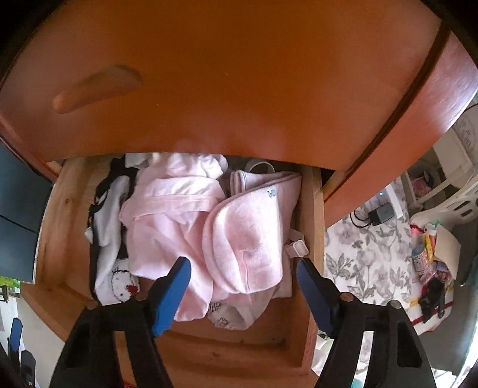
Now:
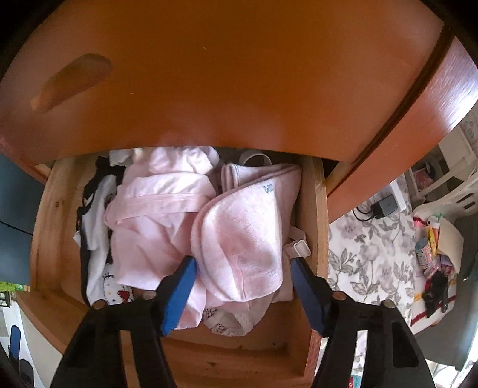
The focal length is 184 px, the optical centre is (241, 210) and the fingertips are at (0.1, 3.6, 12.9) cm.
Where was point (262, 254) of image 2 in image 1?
[265, 251]
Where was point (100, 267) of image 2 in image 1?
[110, 263]
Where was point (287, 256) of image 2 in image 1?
[287, 255]
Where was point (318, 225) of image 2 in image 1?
[315, 228]
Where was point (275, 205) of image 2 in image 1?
[277, 208]
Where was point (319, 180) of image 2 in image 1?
[317, 187]
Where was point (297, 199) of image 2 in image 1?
[296, 204]
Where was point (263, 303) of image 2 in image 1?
[264, 299]
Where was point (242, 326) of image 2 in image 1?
[244, 320]
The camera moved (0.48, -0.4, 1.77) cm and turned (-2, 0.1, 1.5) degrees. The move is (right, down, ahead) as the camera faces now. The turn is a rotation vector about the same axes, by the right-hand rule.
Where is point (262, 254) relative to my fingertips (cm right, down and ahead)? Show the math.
Match in image 1: (265, 251)
Lens distortion: too large to triangulate
Estimated depth ≈ 12.2 cm
Right of the camera = (x − centre x) × depth ÷ focal length = (262 − 241) × 12.2 ÷ 184 = 1.4 cm
Down from the camera = (y − centre y) × depth ÷ focal length = (254 − 210) × 12.2 ÷ 184 = 2.9 cm
Offset = (right, down, depth) − fingertips = (1.4, 2.9, 12.2) − (0.1, 3.6, 12.9) = (1.3, -0.7, -0.7) cm
Between the fingers? yes
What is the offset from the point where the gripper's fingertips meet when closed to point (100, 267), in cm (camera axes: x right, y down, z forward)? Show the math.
Match in image 1: (110, 263)
Lens distortion: too large to triangulate
Estimated depth ≈ 14.2 cm
Right of the camera ≈ -14.6 cm
Down from the camera ≈ 5.9 cm
Offset = (right, down, depth) − fingertips = (-14.6, 5.9, 14.2) − (0.1, 3.6, 12.9) = (-14.7, 2.3, 1.3) cm
Between the fingers? no
